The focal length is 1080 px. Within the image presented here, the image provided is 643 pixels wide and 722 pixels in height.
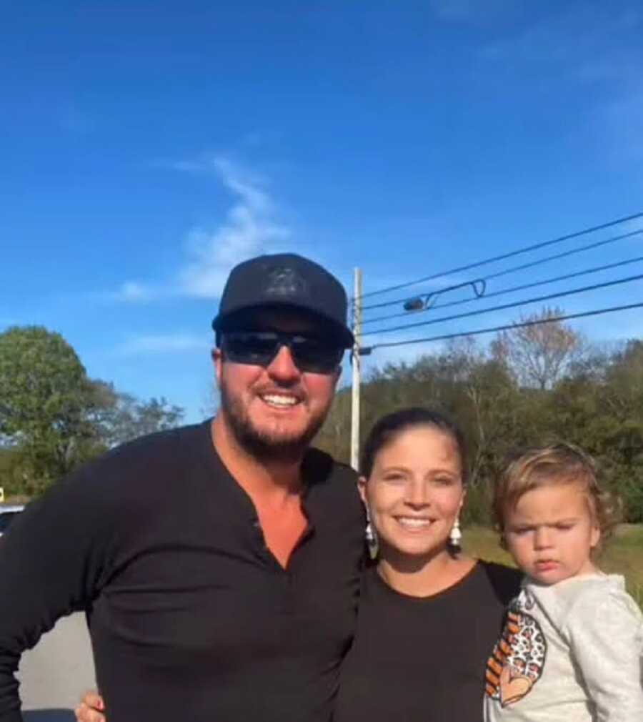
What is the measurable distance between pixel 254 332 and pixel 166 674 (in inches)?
35.7

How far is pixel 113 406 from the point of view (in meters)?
72.2

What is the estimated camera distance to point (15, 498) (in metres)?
61.9

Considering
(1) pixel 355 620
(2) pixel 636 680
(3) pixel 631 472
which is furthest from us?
(3) pixel 631 472

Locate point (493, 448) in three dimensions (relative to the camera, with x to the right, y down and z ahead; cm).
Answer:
(620, 316, 3884)

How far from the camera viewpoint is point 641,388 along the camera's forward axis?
124ft

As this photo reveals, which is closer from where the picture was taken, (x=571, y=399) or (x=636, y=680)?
(x=636, y=680)

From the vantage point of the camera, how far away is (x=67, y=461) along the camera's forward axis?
68500 mm

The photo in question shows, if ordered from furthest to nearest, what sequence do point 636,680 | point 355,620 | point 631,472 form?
point 631,472, point 355,620, point 636,680

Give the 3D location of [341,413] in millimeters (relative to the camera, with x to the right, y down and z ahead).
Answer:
(781, 2013, 41250)

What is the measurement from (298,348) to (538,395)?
39.3m

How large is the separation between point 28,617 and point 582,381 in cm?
3837

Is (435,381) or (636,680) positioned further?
(435,381)

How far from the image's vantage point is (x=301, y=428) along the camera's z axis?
2.91 meters

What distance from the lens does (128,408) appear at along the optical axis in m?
72.8

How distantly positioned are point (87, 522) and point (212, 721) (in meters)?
0.58

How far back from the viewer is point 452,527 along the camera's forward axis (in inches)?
123

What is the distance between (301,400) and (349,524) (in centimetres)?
46

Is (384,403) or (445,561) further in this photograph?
(384,403)

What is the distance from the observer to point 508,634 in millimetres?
2889

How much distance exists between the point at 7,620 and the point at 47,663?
900cm

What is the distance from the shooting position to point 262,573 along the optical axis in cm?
277

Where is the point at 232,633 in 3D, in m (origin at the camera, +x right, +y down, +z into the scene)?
(-0.22, 0.68, 2.68)
